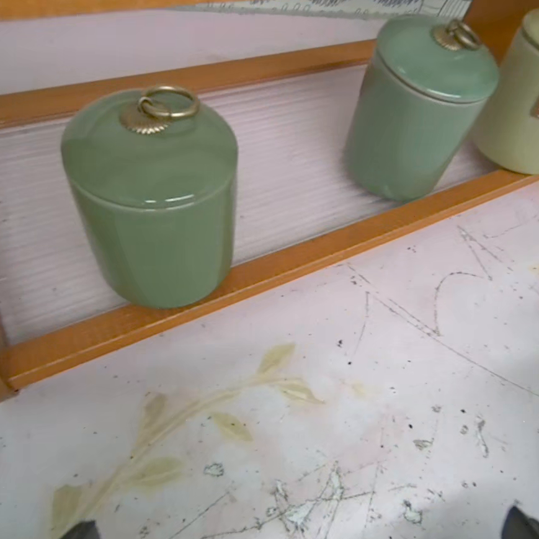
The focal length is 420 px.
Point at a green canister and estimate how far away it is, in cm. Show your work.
Pixel: (151, 152)
Endpoints: (82, 221), (236, 170)
Size in the image = sqrt((236 - 82)^2 + (221 - 170)^2) = 162 px
True size ≈ 6.9 cm
Depth = focal length * true size / size in the image = 420 * 6.9 / 162 = 17.9 cm
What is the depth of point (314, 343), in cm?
26.6
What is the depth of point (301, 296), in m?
0.280
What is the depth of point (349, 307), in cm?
28.4
